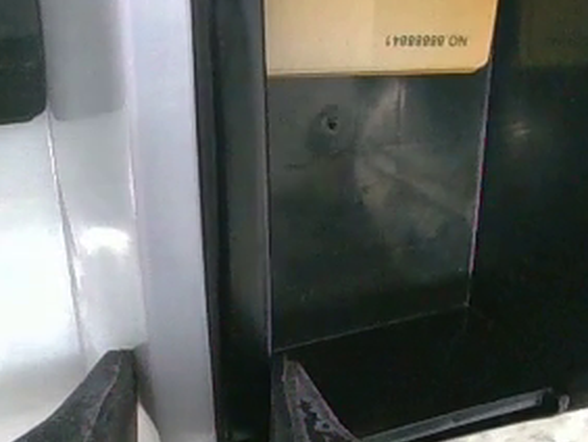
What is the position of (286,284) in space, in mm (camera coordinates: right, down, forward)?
(-2, 18, 229)

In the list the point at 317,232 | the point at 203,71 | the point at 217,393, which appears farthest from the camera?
the point at 317,232

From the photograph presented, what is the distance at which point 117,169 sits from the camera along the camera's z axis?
12.9 cm

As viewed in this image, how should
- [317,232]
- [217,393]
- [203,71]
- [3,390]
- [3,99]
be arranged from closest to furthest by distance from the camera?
[203,71] → [217,393] → [3,99] → [3,390] → [317,232]

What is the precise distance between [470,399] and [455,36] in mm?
94

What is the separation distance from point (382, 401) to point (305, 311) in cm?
3.5

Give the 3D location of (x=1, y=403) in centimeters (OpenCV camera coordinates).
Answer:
(-7.6, 4.7, 20.5)

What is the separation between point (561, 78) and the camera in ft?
0.68

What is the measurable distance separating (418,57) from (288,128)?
0.04 m

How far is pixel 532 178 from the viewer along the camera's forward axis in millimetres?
223

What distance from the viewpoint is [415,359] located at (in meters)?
0.23

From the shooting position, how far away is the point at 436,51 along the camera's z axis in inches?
8.32

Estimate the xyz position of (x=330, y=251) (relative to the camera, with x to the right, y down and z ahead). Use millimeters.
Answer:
(10, 9, 231)

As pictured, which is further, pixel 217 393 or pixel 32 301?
pixel 32 301

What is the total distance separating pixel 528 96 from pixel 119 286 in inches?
4.96

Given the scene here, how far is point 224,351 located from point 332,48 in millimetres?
92

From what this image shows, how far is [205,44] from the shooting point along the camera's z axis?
0.12 m

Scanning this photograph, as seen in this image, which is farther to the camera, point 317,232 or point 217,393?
point 317,232

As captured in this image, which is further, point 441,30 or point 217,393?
point 441,30

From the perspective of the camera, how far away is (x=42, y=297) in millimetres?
200

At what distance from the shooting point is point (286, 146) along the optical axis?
0.703 feet

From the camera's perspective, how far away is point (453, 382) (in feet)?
0.74

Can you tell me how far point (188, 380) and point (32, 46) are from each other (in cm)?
8.7
